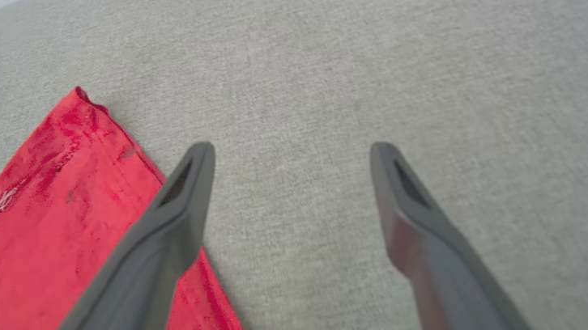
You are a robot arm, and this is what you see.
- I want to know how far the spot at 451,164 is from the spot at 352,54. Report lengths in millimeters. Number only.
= 86
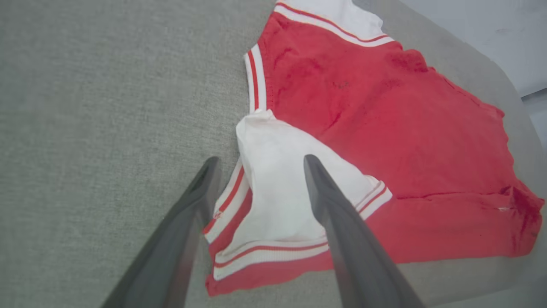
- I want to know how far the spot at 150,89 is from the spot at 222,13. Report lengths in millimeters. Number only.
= 109
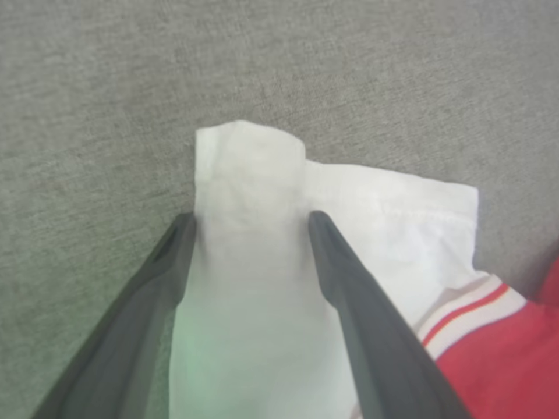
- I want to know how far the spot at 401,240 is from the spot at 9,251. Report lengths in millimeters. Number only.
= 153
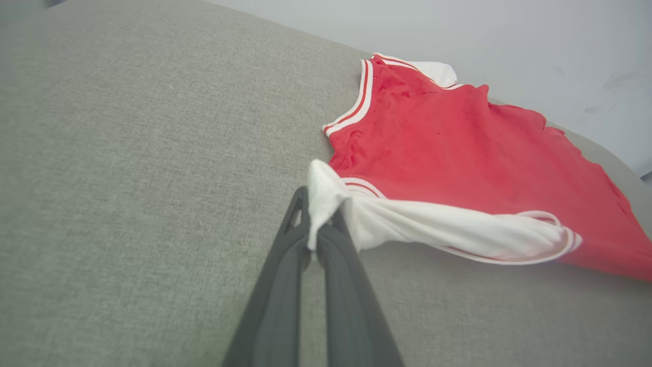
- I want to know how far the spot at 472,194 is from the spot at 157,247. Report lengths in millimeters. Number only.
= 250
